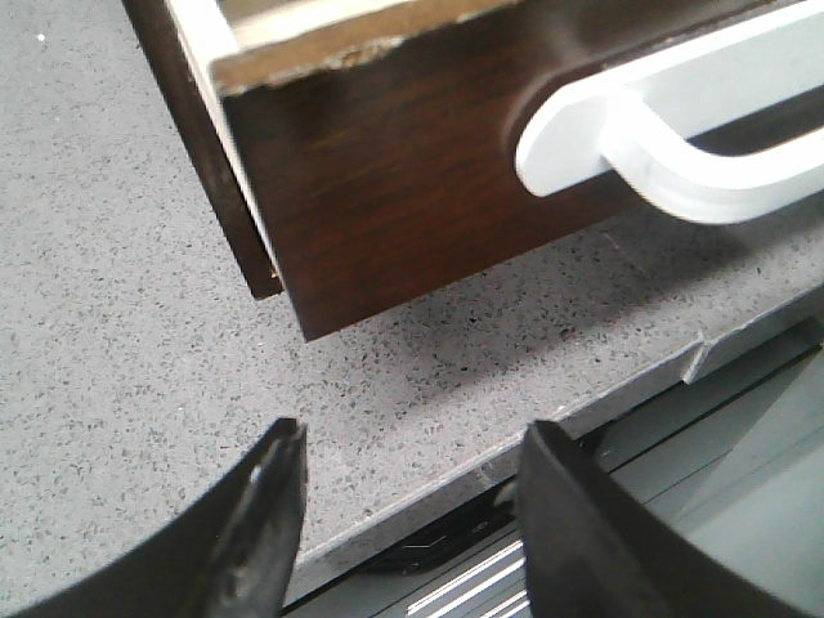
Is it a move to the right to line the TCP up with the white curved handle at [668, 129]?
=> Yes
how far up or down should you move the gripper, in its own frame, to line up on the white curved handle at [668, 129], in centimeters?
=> Up: 5.5 cm
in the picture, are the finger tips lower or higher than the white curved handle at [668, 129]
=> Lower
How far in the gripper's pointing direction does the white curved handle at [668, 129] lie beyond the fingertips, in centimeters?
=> 3.7 cm
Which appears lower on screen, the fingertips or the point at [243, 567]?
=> The point at [243, 567]
